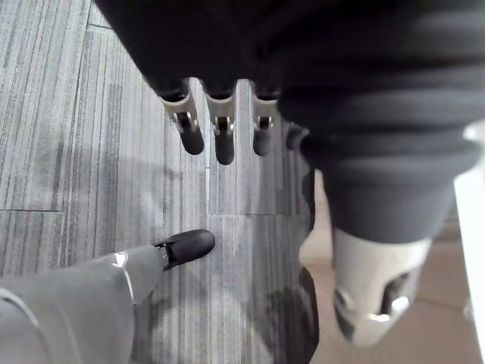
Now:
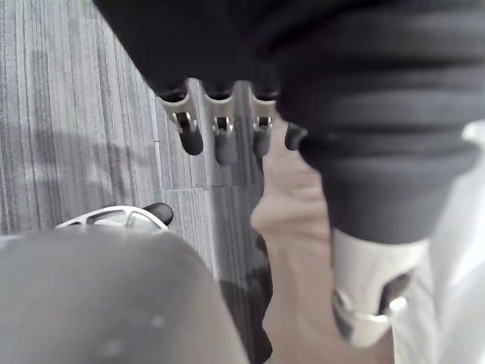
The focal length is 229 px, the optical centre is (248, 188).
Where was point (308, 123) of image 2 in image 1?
on the gripper
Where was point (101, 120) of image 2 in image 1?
[161, 146]
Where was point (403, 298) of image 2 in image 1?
on the gripper
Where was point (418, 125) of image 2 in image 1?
on the gripper
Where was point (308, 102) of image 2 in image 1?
on the gripper
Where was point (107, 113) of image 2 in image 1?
[167, 140]
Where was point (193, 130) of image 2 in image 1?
on the gripper
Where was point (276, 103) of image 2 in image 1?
on the gripper
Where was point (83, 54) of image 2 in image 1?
hidden
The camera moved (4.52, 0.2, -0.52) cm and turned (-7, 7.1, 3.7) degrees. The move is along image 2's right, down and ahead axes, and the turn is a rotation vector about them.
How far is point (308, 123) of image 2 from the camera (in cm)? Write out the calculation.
Match in image 1: it moves with the camera, so can't triangulate
Depth by eye ≈ 6.1 cm
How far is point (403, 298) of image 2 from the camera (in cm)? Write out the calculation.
Match in image 1: it moves with the camera, so can't triangulate
Depth by eye ≈ 7.6 cm
